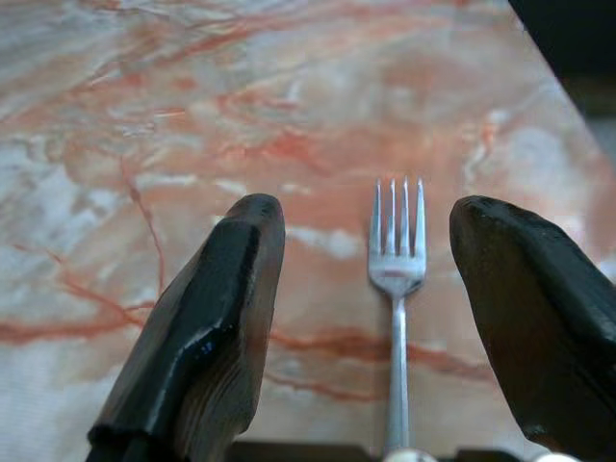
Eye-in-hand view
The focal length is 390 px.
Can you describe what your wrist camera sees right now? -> A silver fork lies on a marble-patterned surface with reddish-orange, white and grey tones. Two dark, glossy gripper fingers reach in from the bottom of the view, one on either side of the fork. The surface ends at a slanted edge on the right, with a dark area beyond it at the top.
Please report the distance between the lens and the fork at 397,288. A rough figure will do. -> 14 cm
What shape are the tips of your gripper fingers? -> They are rounded at the ends.
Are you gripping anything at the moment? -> No, the gripper is open and its fingers aren't holding anything.
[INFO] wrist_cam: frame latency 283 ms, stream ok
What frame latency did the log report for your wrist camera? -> 283 ms
